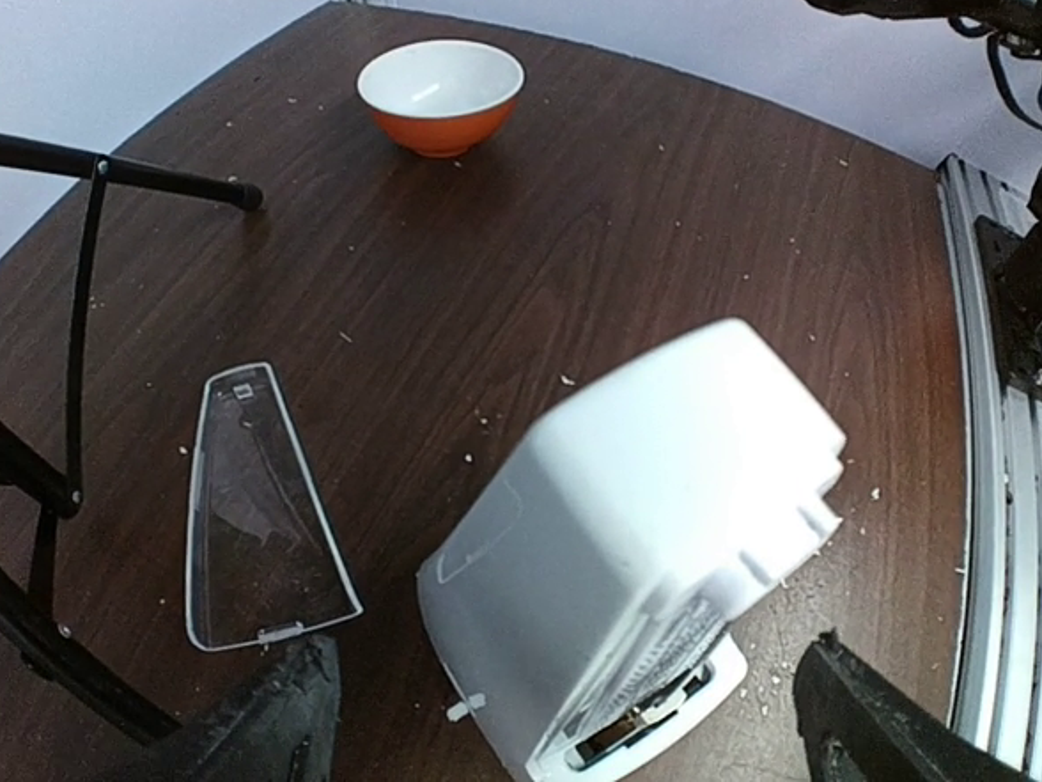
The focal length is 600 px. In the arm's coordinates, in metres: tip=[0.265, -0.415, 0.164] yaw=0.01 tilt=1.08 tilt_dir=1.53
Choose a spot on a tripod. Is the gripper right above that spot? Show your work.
Tripod: pixel (85, 680)
Spot straight below the gripper: (566, 678)
Offset right in the picture ≈ -0.121 m
Offset up in the picture ≈ -0.015 m
Picture right, in the arm's axes = (cos(yaw), sin(yaw)) = (cos(0.01), sin(0.01)) = (1.000, 0.010)
Picture up, in the arm's axes = (-sin(yaw), cos(yaw)) = (-0.010, 1.000)
Move = offset right × picture right + offset up × picture up = -0.121 × (1.000, 0.010) + (-0.015) × (-0.010, 1.000) = (-0.121, -0.016) m
New position = tip + move = (0.265, -0.415) + (-0.121, -0.016) = (0.144, -0.431) m
Distance to move = √((-0.121)² + (-0.016)²) = 0.122 m
Lined up (within 0.02 m)? 0.122 ≥ 0.02, so no
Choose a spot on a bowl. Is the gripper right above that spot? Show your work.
Bowl: pixel (440, 94)
Spot straight below the gripper: (566, 678)
Offset right in the picture ≈ -0.090 m
Offset up in the picture ≈ 0.407 m
Picture right, in the arm's axes = (cos(yaw), sin(yaw)) = (cos(0.01), sin(0.01)) = (1.000, 0.010)
Picture up, in the arm's axes = (-sin(yaw), cos(yaw)) = (-0.010, 1.000)
Move = offset right × picture right + offset up × picture up = -0.090 × (1.000, 0.010) + 0.407 × (-0.010, 1.000) = (-0.094, 0.406) m
New position = tip + move = (0.265, -0.415) + (-0.094, 0.406) = (0.171, -0.009) m
Distance to move = √((-0.094)² + 0.406²) = 0.417 m
Lined up (within 0.02 m)? 0.417 ≥ 0.02, so no
